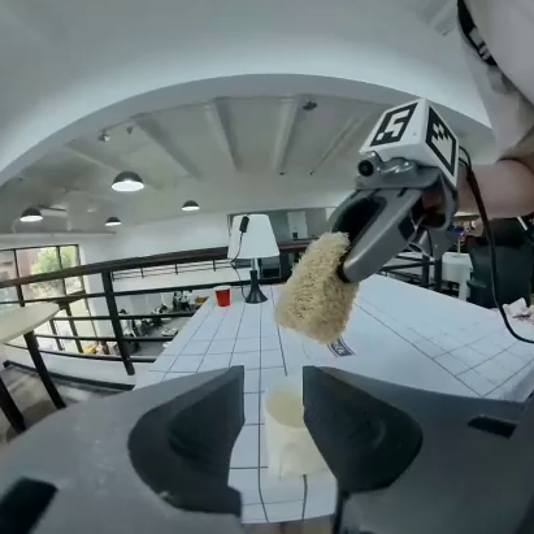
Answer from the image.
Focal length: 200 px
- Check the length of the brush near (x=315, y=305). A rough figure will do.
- around 91 mm
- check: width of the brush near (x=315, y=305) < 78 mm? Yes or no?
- yes
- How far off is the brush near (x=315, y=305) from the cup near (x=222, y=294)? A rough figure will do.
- around 685 mm
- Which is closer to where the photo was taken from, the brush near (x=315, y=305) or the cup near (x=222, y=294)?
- the brush
